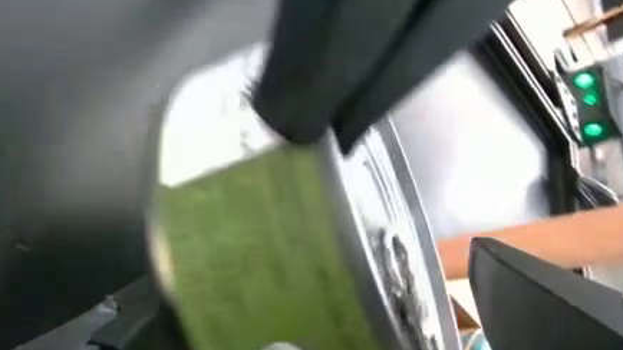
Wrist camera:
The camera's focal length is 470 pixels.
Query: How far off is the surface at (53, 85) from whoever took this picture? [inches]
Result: 5.5 in or so.
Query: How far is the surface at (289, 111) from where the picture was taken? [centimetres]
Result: Depth: 6.1 cm.
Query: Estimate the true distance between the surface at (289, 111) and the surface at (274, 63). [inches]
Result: Best guess: 0.3 in.
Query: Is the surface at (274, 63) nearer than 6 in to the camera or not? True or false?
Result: true
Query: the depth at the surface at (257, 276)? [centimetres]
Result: Roughly 6.3 cm from the viewpoint.
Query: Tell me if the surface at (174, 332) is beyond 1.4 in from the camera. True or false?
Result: true
